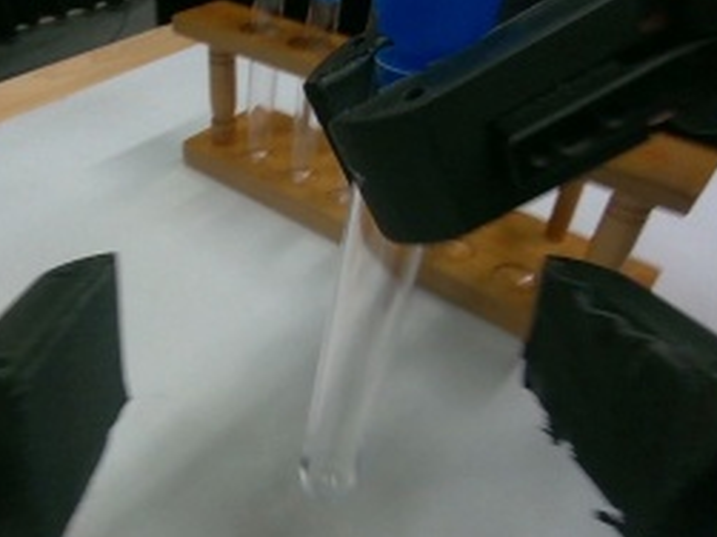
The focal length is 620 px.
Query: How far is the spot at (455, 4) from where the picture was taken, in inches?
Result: 4 in
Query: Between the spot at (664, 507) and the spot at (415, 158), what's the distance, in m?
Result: 0.05 m
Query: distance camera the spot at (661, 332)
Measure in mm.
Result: 80 mm
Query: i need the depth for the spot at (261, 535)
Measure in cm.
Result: 19 cm
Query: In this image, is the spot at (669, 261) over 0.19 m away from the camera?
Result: yep
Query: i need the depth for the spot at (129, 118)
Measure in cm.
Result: 39 cm
